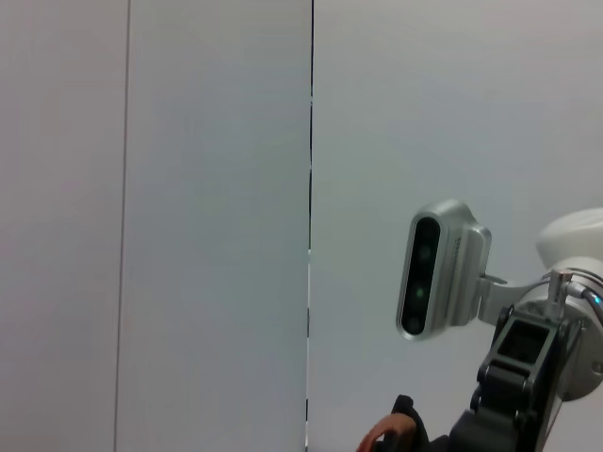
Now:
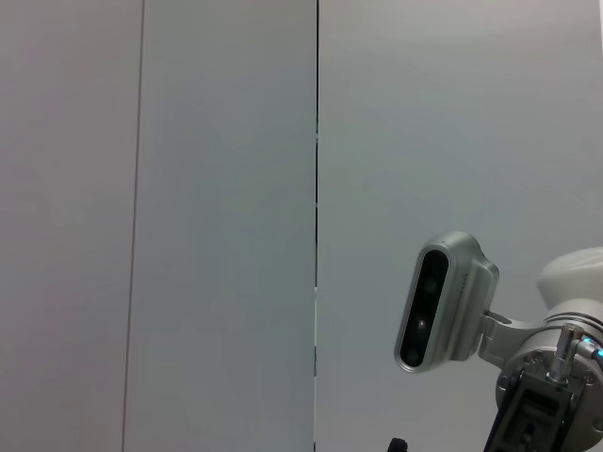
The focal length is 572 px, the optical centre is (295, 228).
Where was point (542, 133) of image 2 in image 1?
[544, 91]
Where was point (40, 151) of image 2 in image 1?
[24, 102]
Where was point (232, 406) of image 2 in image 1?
[226, 366]
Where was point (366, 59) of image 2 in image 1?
[364, 12]
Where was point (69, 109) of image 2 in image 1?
[54, 59]
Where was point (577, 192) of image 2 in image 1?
[577, 152]
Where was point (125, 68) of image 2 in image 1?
[113, 15]
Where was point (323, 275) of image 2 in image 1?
[318, 236]
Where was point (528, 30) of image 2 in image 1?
out of view
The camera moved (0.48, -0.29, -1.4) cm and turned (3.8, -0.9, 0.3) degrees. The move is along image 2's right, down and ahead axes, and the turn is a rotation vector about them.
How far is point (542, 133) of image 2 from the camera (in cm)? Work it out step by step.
Match in image 1: (544, 91)
Lens distortion: small
With the camera's turn undone = (544, 91) rotated by (-3.8, 0.9, -0.3) degrees = (551, 128)
Parallax in x = 551 - 542 = 9 px, too small to triangulate
Depth by eye ~ 76.2 cm
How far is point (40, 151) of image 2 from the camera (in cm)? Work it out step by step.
Match in image 1: (24, 102)
Lens distortion: small
With the camera's turn undone = (24, 102) rotated by (-3.8, 0.9, -0.3) degrees = (38, 143)
Parallax in y = 143 - 151 = -8 px, too small to triangulate
Depth by eye ~ 43.3 cm
